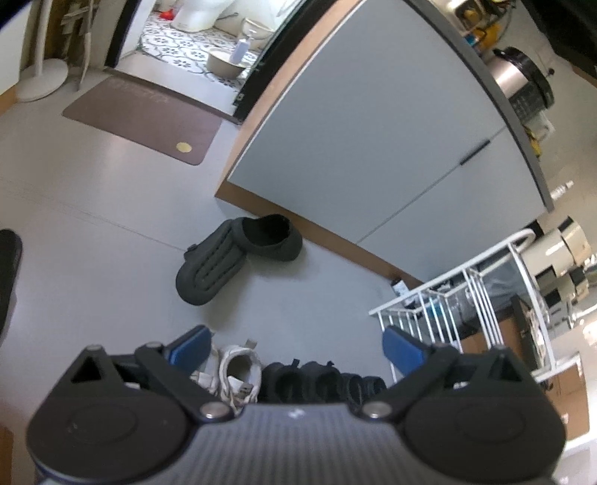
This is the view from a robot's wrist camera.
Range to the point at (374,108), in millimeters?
549 millimeters

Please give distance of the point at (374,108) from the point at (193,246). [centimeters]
54.3 centimeters

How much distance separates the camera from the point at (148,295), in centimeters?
55.7 centimeters

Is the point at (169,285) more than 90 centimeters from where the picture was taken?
nope

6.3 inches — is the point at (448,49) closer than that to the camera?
nope

